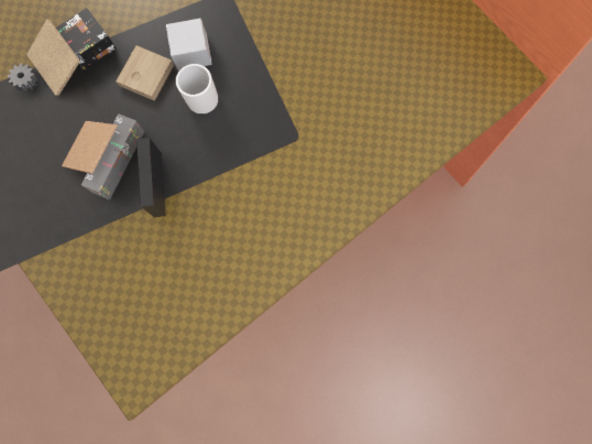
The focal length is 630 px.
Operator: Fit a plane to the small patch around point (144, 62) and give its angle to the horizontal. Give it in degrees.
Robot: 0
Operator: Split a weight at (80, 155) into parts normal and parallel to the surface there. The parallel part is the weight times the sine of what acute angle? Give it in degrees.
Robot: 38
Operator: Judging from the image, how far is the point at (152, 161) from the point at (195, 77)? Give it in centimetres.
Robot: 16
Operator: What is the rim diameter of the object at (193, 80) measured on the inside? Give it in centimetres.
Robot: 5
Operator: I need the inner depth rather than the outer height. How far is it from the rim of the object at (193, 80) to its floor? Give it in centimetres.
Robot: 7
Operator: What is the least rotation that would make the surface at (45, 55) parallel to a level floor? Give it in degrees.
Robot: 38
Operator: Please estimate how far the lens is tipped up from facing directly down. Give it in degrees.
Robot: 12
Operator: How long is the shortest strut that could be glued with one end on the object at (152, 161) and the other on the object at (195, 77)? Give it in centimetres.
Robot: 8
